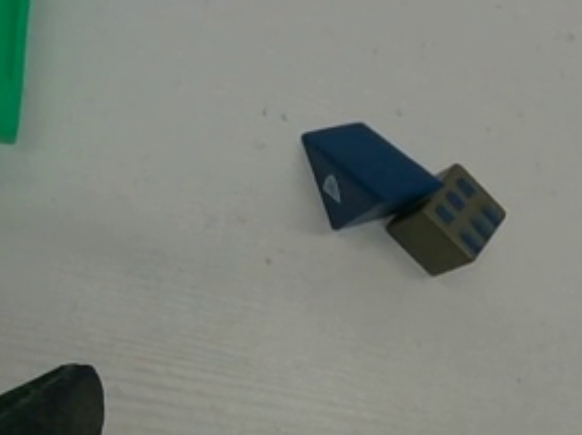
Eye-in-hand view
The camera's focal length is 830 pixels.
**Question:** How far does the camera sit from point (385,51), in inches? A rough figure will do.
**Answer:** 14

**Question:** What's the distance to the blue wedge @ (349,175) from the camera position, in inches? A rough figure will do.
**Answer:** 12

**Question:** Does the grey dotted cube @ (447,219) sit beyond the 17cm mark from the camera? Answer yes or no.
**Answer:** Yes.

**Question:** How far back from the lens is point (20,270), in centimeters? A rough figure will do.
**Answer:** 28

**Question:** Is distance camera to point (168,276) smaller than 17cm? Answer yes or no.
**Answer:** No.

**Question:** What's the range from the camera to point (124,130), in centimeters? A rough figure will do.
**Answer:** 31

